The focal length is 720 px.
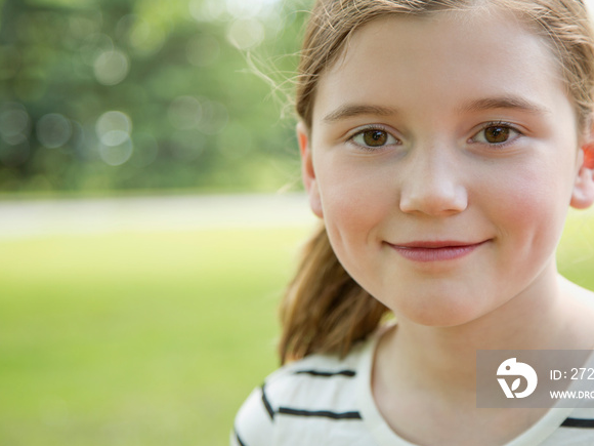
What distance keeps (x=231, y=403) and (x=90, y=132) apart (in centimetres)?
2304

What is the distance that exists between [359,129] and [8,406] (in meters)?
4.46

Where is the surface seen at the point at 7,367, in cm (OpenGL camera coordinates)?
(-238, -119, -595)

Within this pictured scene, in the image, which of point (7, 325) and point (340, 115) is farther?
point (7, 325)

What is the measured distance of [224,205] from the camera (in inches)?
800

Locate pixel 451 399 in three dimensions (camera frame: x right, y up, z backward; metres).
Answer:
(0.35, -0.40, -1.61)

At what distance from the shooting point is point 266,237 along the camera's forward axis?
12687 mm

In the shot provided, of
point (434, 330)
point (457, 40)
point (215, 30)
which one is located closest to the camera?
point (457, 40)

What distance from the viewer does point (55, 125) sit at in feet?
85.3

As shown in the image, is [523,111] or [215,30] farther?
[215,30]

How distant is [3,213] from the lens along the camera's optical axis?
18.9 metres

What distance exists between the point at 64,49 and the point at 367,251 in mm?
24921

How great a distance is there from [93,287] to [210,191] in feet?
58.0

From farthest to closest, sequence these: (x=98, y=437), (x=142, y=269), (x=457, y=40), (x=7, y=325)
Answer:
(x=142, y=269)
(x=7, y=325)
(x=98, y=437)
(x=457, y=40)

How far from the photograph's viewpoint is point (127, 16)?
24.4m

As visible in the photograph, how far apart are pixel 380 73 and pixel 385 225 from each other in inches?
11.9

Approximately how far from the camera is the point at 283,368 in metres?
1.92

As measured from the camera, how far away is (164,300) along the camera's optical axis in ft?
26.7

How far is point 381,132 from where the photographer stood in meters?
1.46

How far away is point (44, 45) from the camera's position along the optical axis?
718 inches

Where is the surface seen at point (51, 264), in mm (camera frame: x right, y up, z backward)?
(-3657, -612, -10775)

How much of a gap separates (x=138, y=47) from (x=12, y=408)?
21.5 meters

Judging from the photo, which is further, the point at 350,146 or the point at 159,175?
the point at 159,175
